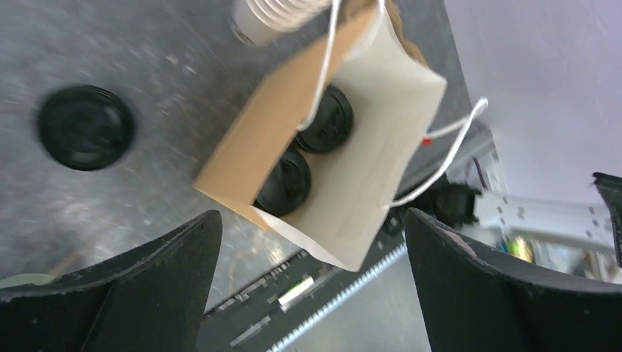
Query: Does reaching the paper bag seen at [392, 88] mean moving the hand left or right? Answer in JSON.
Result: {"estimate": "right"}
Query: how far do I still have to push forward to be even with the paper bag seen at [392, 88]
I need it in cm. Answer in JSON.
Result: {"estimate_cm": 22.9}
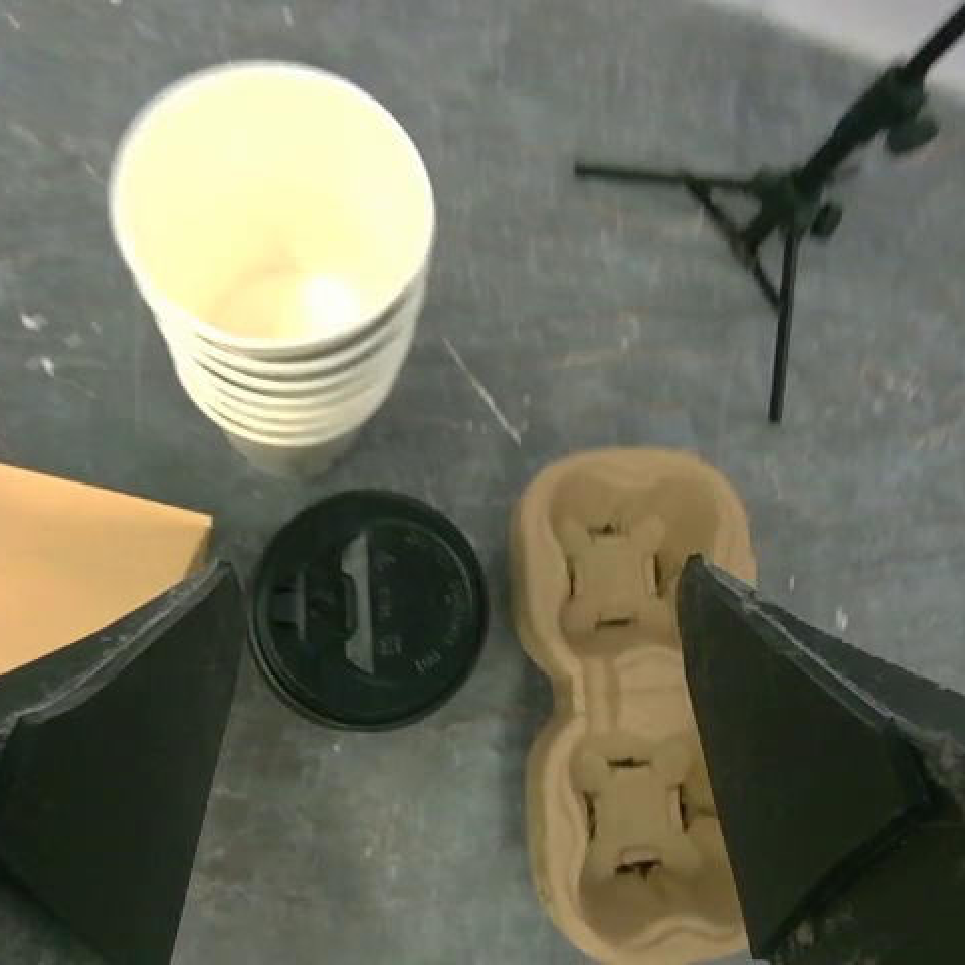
Query: Does reaching the brown moulded-pulp cup tray seen at [624, 511] mean moving the hand left or right? Answer in JSON.
Result: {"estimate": "right"}
Query: how far do I still have to push forward to be even with the brown moulded-pulp cup tray seen at [624, 511]
I need it in cm. Answer in JSON.
Result: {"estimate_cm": 16.8}
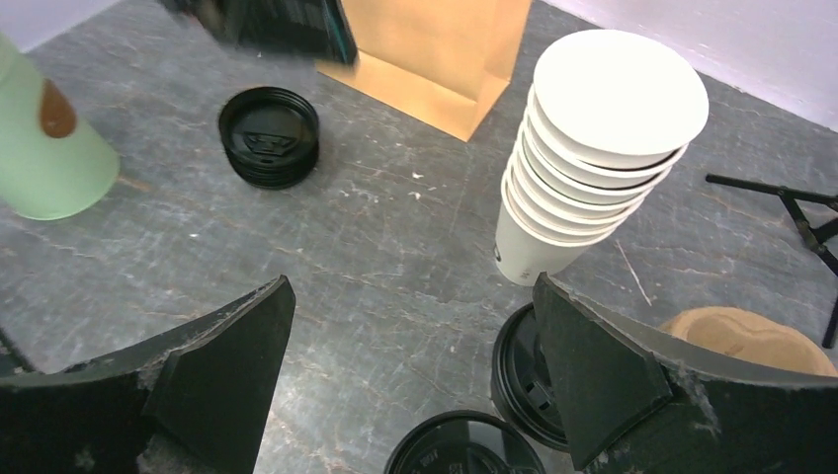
Query: Does reaching the bag seen at [438, 44] mean moving the hand left or right? Answer in JSON.
Result: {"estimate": "right"}
Query: how far do I still have to push forward to be even with the round black lid seen at [269, 122]
I need it in cm. Answer in JSON.
Result: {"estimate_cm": 27.1}
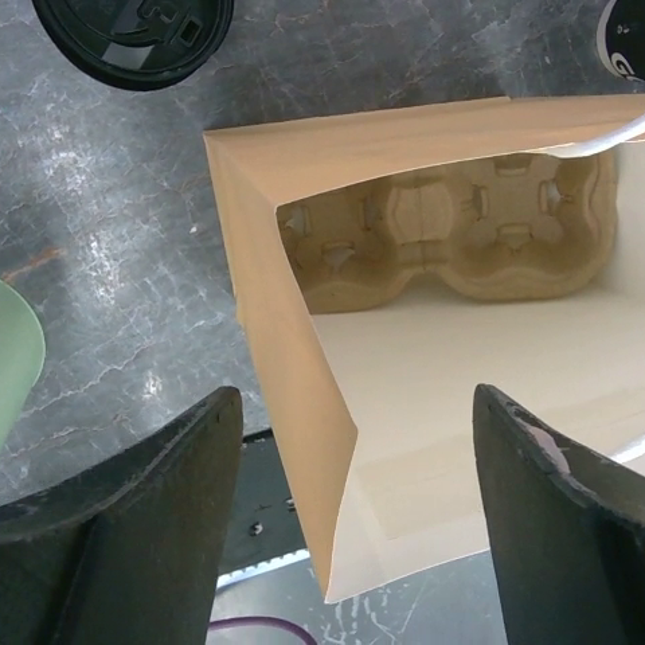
Query: Does reaching the black lid seen at [137, 43] mean moving the hand left or right? Answer in JSON.
Result: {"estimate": "left"}
Query: how far do I still have to push forward to be even with the black lid seen at [137, 43]
I need it in cm. Answer in JSON.
Result: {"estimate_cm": 21.4}
